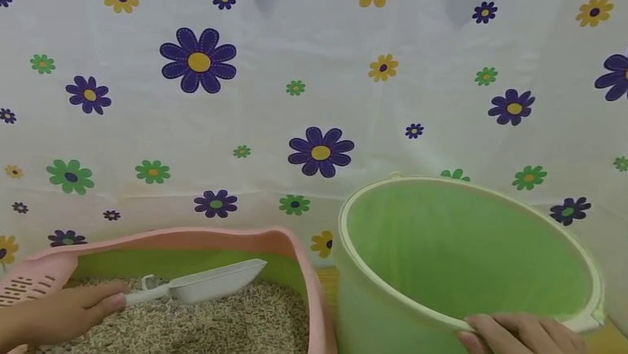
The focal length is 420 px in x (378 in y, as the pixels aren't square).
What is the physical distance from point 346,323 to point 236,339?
19.7 cm

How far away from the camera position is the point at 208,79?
20.81 inches

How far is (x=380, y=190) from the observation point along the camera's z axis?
1.892 ft

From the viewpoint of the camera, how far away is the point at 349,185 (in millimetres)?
678

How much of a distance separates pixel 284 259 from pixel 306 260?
4.77 inches

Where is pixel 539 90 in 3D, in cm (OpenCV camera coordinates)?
(30.6, -13.2, 59.7)

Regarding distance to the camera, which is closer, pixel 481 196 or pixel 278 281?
pixel 481 196

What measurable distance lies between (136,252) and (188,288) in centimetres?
23.8

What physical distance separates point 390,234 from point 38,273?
1.673 feet

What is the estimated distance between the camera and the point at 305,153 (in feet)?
2.08

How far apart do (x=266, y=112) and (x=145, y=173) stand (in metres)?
0.21

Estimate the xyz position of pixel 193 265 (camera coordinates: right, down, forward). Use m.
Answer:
(-0.202, 0.164, 0.687)

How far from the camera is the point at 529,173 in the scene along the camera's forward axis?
27.11 inches

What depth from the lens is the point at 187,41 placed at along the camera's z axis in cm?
49.4

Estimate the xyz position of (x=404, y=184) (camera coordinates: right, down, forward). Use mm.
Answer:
(120, 11, 576)

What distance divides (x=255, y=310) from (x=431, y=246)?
0.29 metres

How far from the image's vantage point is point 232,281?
1.530 ft

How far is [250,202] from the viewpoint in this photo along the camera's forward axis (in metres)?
0.69

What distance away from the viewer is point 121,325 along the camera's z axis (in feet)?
2.02
